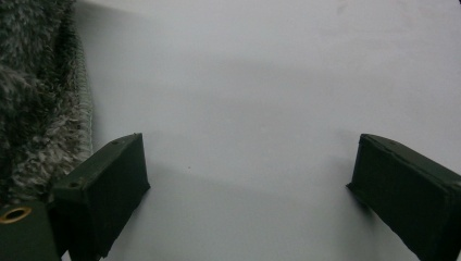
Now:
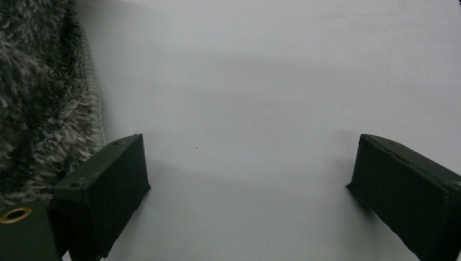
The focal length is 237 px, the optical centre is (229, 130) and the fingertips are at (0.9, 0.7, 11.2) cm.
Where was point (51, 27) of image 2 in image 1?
[44, 38]
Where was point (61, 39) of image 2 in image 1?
[55, 49]
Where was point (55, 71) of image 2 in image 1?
[47, 83]
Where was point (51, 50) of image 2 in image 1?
[43, 61]
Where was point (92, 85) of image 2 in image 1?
[84, 98]
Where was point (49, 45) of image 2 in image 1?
[40, 57]
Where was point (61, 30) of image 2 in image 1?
[56, 40]
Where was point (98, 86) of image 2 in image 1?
[90, 99]
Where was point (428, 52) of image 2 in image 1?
[432, 70]
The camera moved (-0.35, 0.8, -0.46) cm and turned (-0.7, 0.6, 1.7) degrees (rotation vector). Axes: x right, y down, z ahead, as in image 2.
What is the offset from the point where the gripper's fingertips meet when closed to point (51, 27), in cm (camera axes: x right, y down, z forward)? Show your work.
Match in image 1: (44, 38)
Lens distortion: small
Without the rotation = (44, 38) rotated by (0.7, -0.6, -1.7) degrees = (36, 40)
Shift in x = 36 − 51 = -15 px
Pixels from centre = 36 − 229 = -193 px
Depth = (focal length × move right − pixels from centre × move ahead) ÷ shift = (237 × (-0.35) − (-193) × (-0.46)) ÷ (-15) = (-82.95 − 88.78) ÷ (-15) = -171.73 ÷ (-15) = 11.4 cm
Right of the camera = (x − centre x) × depth ÷ focal length = (51 − 229) × 11.4 ÷ 237 = -8.6 cm
Down from the camera = (y − centre y) × depth ÷ focal length = (27 − 130) × 11.4 ÷ 237 = -5.0 cm
Offset = (right, down, depth) − fingertips = (-8.6, -5.0, 11.4) − (0.9, 0.7, 11.2) = (-9.5, -5.7, 0.2) cm
Between the fingers? no
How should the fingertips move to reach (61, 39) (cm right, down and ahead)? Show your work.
Match in image 1: (55, 49)
Lens distortion: small
Without the rotation = (55, 49) rotated by (0.7, -0.6, -1.7) degrees = (48, 50)
Shift in x = 48 − 61 = -13 px
Pixels from centre = 48 − 229 = -181 px
Depth = (focal length × move right − pixels from centre × move ahead) ÷ shift = (237 × (-0.35) − (-181) × (-0.46)) ÷ (-13) = (-82.95 − 83.26) ÷ (-13) = -166.21 ÷ (-13) = 12.8 cm
Right of the camera = (x − centre x) × depth ÷ focal length = (61 − 229) × 12.8 ÷ 237 = -9.1 cm
Down from the camera = (y − centre y) × depth ÷ focal length = (39 − 130) × 12.8 ÷ 237 = -4.9 cm
Offset = (right, down, depth) − fingertips = (-9.1, -4.9, 12.8) − (0.9, 0.7, 11.2) = (-10.0, -5.6, 1.6) cm
Between the fingers? no
